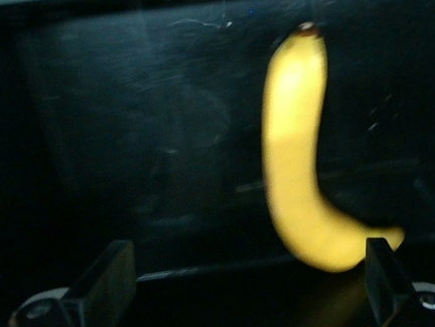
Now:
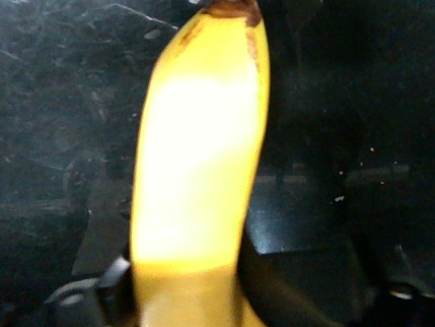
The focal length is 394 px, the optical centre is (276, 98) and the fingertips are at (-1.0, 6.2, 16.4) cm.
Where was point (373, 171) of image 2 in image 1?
[390, 110]
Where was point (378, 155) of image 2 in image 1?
[392, 100]
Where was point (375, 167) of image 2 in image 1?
[391, 107]
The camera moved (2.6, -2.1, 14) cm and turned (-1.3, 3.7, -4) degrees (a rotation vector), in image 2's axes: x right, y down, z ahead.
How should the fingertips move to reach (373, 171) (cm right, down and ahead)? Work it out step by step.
In image 1: (390, 110)
Lens distortion: small
With the camera's turn undone = (390, 110) rotated by (1.3, -3.7, 4) degrees = (362, 108)
Disparity in y = 108 - 171 = -63 px
Pixels from centre = 108 - 98 = 10 px
Depth = (focal length · move down - pixels from centre · move ahead) / disparity = (394 · (-2.1) - 10 · 14) / (-63) = (-827.4 - 140) / (-63) = -967.4 / (-63) = 15.4 cm
Right of the camera = (x - centre x) · depth / focal length = (373 - 276) · 15.4 / 394 = 3.8 cm
Down from the camera = (y - centre y) · depth / focal length = (171 - 98) · 15.4 / 394 = 2.9 cm
From the fingertips = (right, down, depth) - fingertips = (3.8, 2.9, 15.4) - (-1.0, 6.2, 16.4) = (4.8, -3.3, -1.0) cm
Between the fingers? no
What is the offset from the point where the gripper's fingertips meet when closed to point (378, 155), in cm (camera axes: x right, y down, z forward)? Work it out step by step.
In image 1: (392, 100)
Lens distortion: small
With the camera's turn undone = (392, 100) rotated by (1.3, -3.7, 4) degrees = (365, 98)
Disparity in y = 98 - 155 = -57 px
Pixels from centre = 98 - 98 = 0 px
Depth = (focal length · move down - pixels from centre · move ahead) / disparity = (394 · (-2.1) - 0 · 14) / (-57) = (-827.4 - 0) / (-57) = -827.4 / (-57) = 14.5 cm
Right of the camera = (x - centre x) · depth / focal length = (378 - 276) · 14.5 / 394 = 3.8 cm
Down from the camera = (y - centre y) · depth / focal length = (155 - 98) · 14.5 / 394 = 2.1 cm
From the fingertips = (right, down, depth) - fingertips = (3.8, 2.1, 14.5) - (-1.0, 6.2, 16.4) = (4.8, -4.1, -1.9) cm
Between the fingers? no
